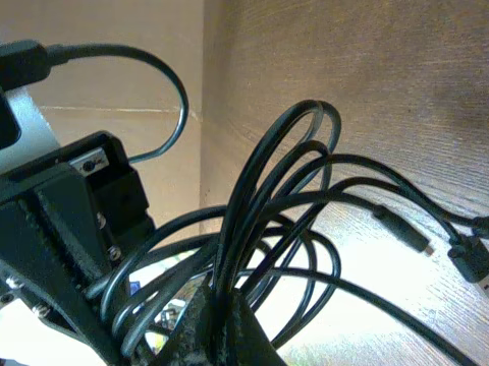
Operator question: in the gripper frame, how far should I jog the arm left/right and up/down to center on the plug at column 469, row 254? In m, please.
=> 0.121 meters right, 0.028 meters down
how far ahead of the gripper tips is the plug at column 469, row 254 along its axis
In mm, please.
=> 61 millimeters
